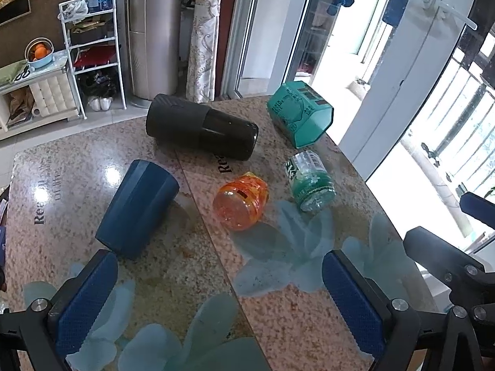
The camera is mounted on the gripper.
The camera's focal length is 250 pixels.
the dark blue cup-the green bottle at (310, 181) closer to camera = the dark blue cup
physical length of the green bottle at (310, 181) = 9.5 cm
